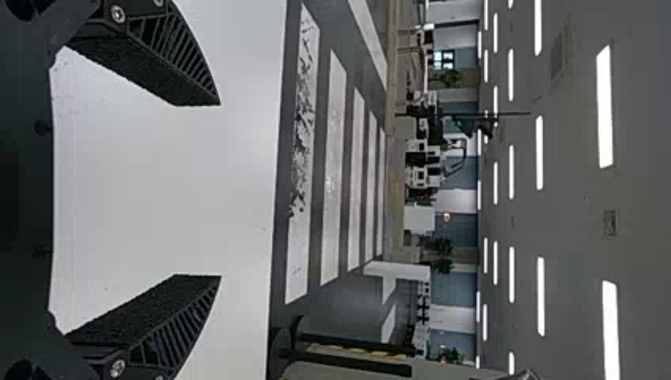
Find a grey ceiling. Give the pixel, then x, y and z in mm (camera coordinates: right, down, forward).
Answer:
(575, 206), at (2960, 229, 4308)

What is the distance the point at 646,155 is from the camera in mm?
2843

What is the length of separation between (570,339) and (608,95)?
9.918 ft

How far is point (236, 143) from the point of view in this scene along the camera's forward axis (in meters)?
0.513

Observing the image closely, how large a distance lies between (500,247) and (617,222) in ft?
20.796

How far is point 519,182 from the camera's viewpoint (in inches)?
285.13

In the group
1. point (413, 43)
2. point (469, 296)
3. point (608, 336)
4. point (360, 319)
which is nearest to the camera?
point (608, 336)

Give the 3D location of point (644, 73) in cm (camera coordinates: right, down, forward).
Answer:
(259.4, -98.1, 291.2)

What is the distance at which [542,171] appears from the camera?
5.731m

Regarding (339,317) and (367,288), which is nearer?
(339,317)

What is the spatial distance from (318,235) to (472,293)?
38.745 ft

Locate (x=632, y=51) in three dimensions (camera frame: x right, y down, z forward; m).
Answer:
(2.655, -1.250, 3.109)

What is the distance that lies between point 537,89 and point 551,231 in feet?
8.621

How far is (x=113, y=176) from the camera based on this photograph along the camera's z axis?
0.321m

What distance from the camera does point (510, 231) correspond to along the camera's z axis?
319.24 inches

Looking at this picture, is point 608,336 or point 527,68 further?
point 527,68

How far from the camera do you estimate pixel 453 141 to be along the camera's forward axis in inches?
447.76

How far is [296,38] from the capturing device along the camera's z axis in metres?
2.524
